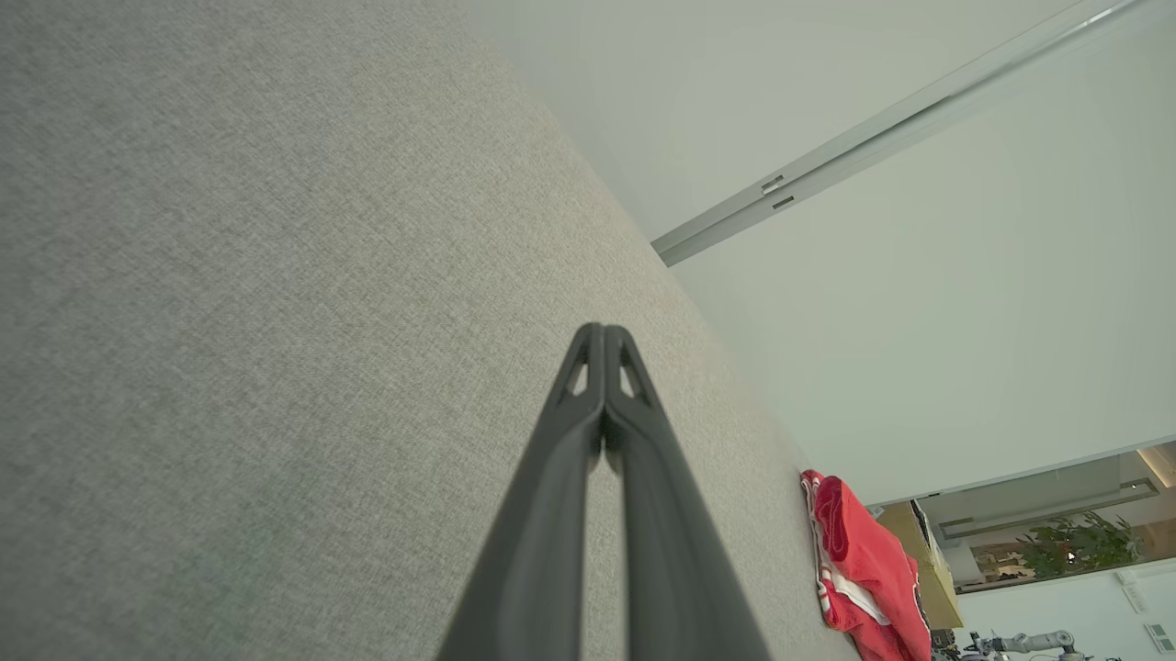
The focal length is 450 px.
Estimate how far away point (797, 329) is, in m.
0.818
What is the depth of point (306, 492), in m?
0.127
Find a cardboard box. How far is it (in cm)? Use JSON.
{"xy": [904, 520], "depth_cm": 106.7}
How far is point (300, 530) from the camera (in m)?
0.124
